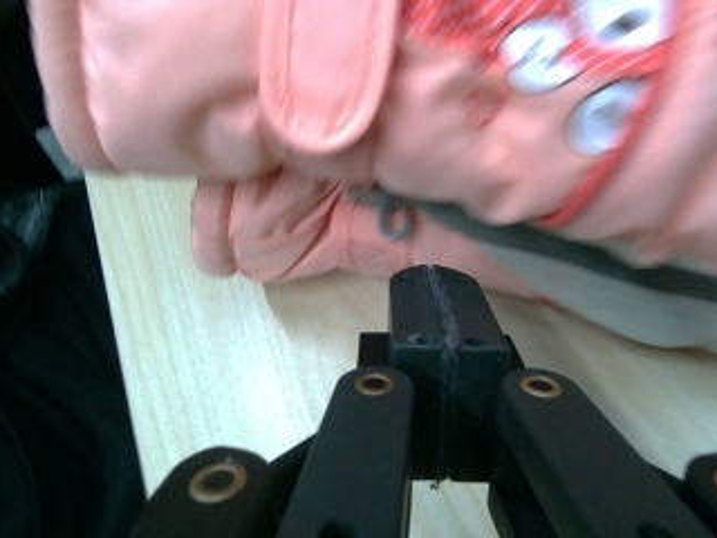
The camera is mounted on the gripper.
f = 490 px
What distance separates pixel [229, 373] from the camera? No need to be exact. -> 16 cm.
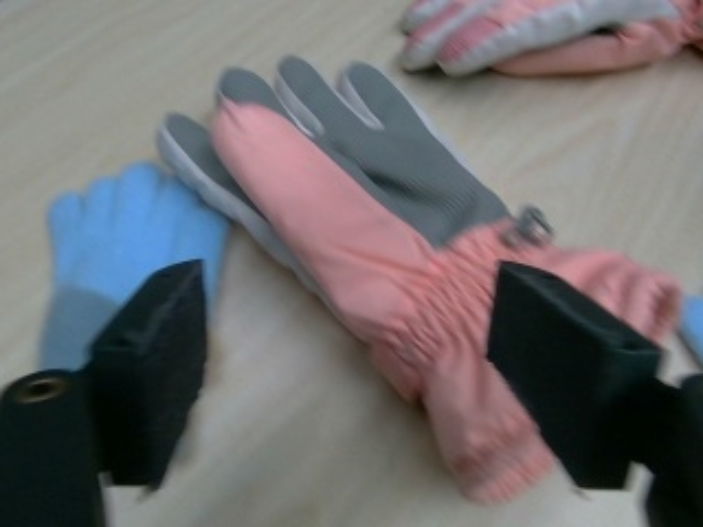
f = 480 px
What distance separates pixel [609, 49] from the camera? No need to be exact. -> 26 cm.
